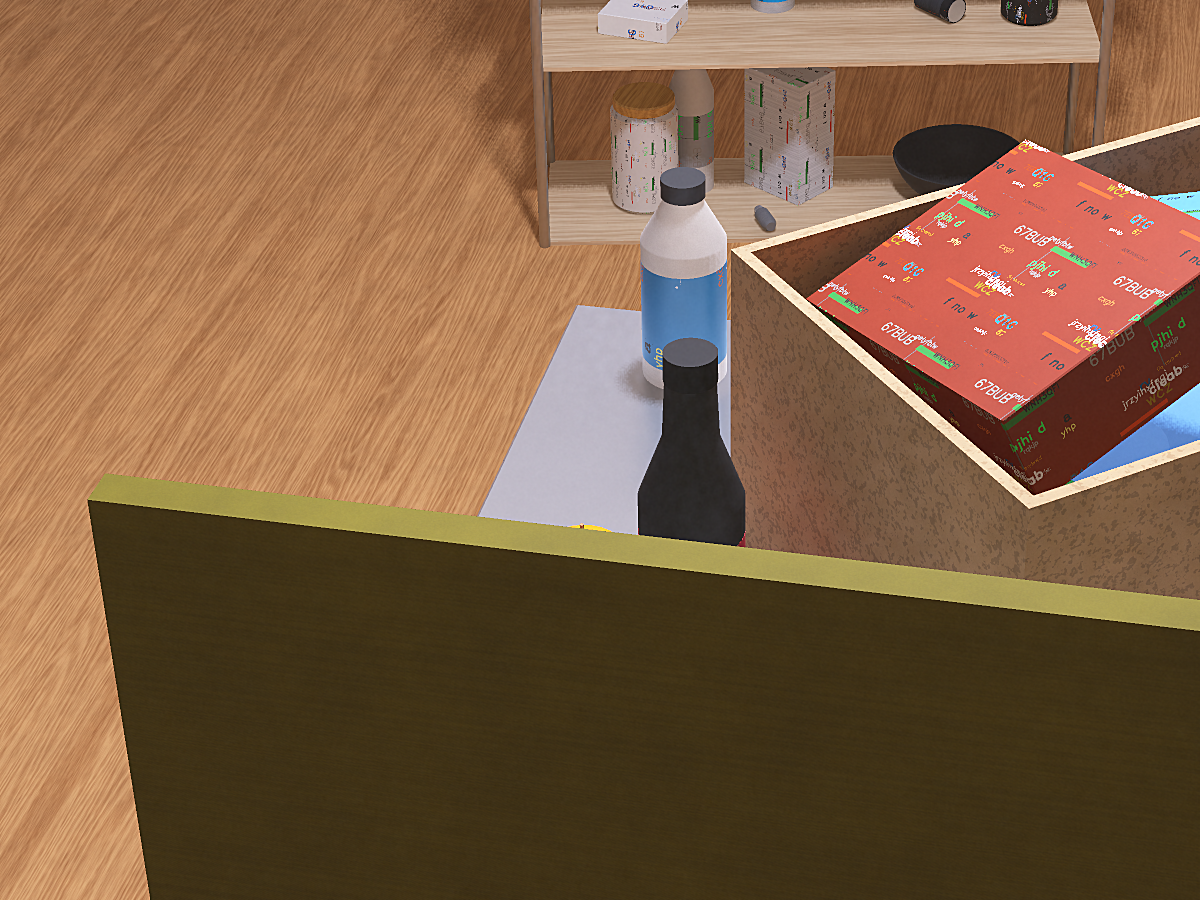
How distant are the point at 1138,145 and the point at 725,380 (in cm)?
34.2

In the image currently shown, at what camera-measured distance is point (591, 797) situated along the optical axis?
117.4 centimetres

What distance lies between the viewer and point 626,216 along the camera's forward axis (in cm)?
354.9

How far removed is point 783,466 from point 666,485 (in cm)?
12.7

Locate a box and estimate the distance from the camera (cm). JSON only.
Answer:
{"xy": [1034, 312], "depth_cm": 147.8}

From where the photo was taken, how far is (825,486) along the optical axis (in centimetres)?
155.8

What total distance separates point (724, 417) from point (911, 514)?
37.9 cm

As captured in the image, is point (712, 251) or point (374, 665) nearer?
point (374, 665)

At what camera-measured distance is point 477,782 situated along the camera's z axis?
1184mm

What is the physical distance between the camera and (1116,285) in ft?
4.801

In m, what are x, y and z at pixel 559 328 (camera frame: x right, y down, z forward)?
(-0.049, -0.148, 3.331)

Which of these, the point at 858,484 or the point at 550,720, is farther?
the point at 858,484

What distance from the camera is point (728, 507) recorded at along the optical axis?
4.927 ft

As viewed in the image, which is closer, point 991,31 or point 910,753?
point 910,753

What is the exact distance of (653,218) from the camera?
182.2 centimetres

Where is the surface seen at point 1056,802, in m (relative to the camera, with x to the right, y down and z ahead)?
(0.186, 0.144, 1.116)

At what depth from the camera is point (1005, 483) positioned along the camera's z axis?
1379 mm

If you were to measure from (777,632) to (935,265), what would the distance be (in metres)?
0.501
